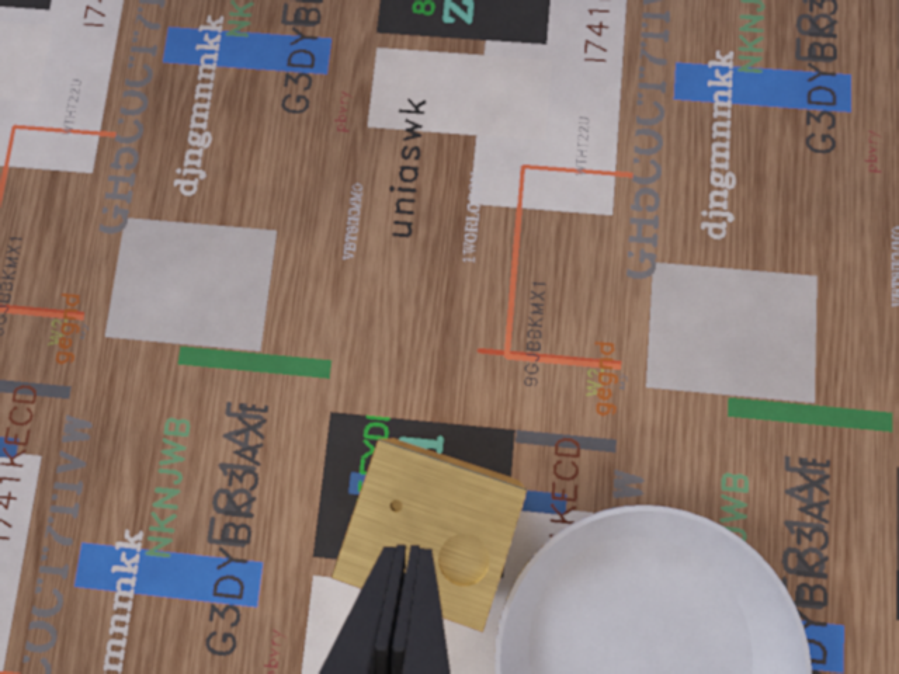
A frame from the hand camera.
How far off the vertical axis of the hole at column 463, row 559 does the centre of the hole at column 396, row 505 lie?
3.5 centimetres

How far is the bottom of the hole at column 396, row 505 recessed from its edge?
0.7 centimetres

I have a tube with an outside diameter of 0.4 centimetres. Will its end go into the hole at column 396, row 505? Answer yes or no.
Yes

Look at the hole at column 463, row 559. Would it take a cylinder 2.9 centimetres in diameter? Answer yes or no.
No

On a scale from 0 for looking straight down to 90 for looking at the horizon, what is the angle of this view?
9 degrees

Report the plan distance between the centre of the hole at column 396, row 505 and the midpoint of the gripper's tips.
1.6 centimetres

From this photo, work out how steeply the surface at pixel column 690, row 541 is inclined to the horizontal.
33 degrees

